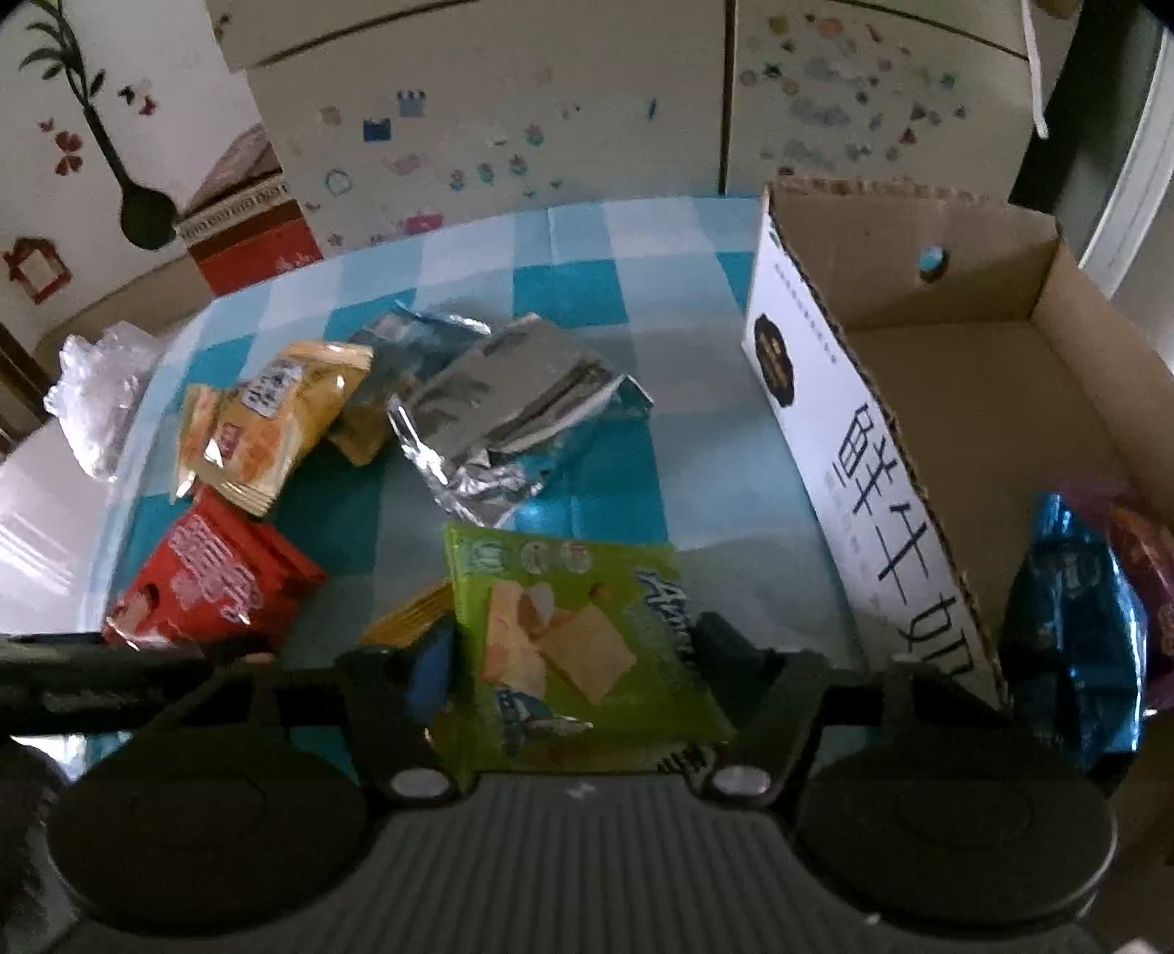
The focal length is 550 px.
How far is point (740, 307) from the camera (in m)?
0.248
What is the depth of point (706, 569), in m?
0.184
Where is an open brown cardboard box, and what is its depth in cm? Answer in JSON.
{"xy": [1041, 410], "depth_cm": 19.4}
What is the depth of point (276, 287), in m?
0.302
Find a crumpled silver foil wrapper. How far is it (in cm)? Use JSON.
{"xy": [507, 425], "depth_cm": 18.7}
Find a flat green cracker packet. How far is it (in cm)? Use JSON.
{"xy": [573, 646], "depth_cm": 12.4}
